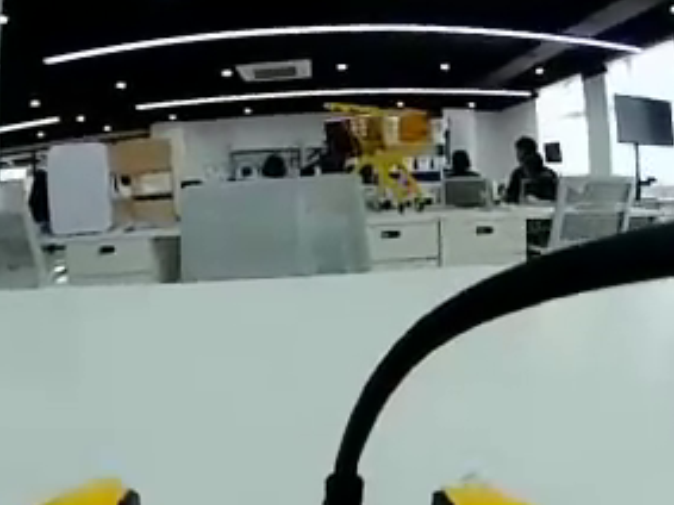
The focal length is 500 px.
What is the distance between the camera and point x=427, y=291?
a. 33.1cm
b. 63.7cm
b. 63.7cm
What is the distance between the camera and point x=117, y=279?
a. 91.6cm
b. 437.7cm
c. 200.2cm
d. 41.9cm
c. 200.2cm
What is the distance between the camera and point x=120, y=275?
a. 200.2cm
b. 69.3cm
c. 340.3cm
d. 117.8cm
a. 200.2cm
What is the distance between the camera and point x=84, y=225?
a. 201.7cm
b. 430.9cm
a. 201.7cm
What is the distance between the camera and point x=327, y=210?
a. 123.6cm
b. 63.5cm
a. 123.6cm
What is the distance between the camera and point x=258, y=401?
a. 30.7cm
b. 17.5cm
a. 30.7cm
